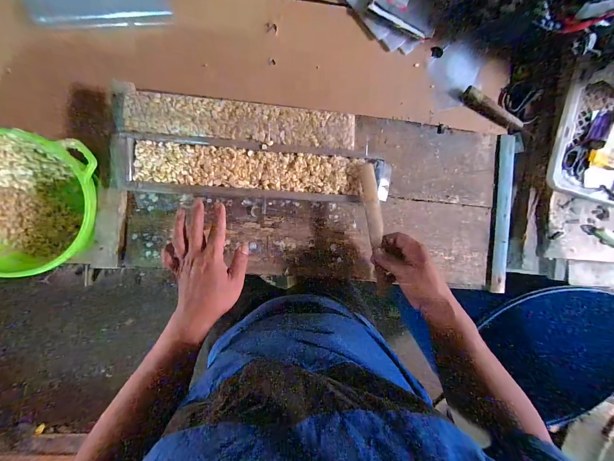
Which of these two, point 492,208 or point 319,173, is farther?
point 492,208

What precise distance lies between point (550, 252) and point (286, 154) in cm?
63.6

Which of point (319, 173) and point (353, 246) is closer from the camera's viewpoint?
point (319, 173)

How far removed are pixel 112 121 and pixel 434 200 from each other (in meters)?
0.585

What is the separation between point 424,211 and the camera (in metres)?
0.508

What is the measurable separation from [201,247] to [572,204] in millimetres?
778

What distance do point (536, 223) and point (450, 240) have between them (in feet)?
0.803

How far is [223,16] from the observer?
50.4cm

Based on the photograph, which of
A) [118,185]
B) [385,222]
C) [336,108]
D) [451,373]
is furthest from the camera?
[336,108]

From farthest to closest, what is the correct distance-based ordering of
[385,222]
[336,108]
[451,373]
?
[336,108]
[385,222]
[451,373]

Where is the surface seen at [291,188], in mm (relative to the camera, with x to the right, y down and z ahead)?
(-26, -72, 437)

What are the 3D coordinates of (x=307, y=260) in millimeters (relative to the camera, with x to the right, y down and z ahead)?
(1, 56, 477)

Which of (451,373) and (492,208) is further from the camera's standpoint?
(492,208)

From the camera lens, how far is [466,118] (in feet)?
1.830

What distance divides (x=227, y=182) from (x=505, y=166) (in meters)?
0.540

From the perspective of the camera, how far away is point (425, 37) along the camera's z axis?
52.4 centimetres

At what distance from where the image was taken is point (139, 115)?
1.335 ft

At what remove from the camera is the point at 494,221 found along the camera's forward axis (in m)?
0.526

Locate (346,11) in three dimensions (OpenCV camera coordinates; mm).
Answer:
(80, -439, 519)

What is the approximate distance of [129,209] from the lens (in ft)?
1.415

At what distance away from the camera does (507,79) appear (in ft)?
1.850

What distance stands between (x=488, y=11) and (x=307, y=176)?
485mm

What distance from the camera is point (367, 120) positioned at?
1.584 feet
